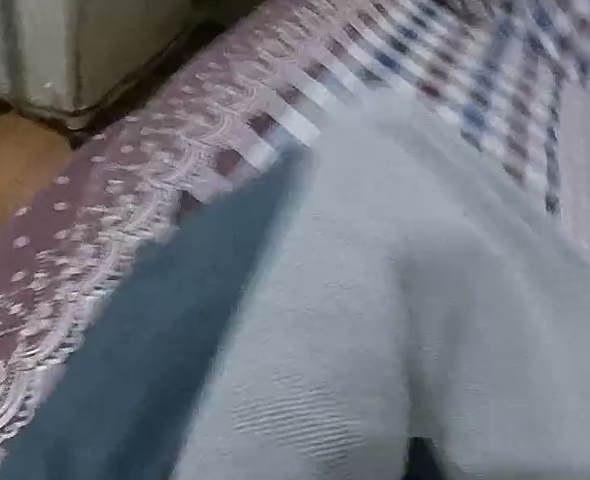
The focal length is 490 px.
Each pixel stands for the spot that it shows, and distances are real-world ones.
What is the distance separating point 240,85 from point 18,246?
215mm

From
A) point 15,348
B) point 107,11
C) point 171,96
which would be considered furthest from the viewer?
point 107,11

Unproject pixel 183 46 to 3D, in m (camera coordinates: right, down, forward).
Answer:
(-0.251, -0.449, 1.051)

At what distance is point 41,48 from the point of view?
2.421 feet

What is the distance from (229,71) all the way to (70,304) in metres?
0.24

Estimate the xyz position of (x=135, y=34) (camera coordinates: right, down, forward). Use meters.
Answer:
(-0.304, -0.408, 0.872)

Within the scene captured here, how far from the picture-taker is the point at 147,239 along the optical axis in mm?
284

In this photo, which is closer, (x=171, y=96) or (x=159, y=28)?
(x=171, y=96)

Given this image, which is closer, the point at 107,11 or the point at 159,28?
the point at 107,11

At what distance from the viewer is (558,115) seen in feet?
1.87

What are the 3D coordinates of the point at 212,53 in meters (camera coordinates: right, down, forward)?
(-0.071, -0.165, 0.408)

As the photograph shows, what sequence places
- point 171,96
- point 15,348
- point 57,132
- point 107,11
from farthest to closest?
point 57,132 → point 107,11 → point 171,96 → point 15,348

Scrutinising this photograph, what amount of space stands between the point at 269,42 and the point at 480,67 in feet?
0.93

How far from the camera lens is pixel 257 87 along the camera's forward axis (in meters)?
0.39

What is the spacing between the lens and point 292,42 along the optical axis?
17.73 inches

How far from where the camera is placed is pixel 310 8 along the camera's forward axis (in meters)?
0.51

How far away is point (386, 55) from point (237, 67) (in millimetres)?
176

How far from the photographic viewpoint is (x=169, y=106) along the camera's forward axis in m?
0.35

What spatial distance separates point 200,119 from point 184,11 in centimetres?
76.4

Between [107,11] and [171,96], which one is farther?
[107,11]

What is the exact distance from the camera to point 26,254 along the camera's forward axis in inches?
10.07

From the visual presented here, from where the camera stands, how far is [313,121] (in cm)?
38.9

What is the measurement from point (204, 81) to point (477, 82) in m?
0.33
